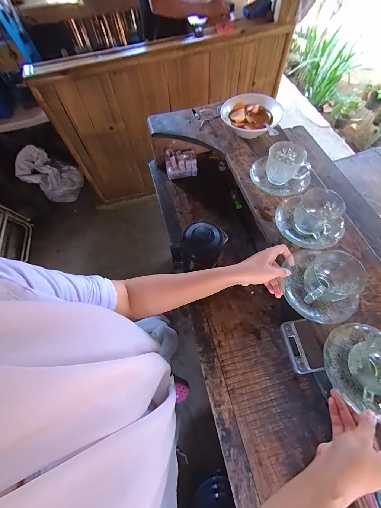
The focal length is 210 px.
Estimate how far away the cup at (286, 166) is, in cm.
51.9
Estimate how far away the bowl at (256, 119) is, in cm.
62.3
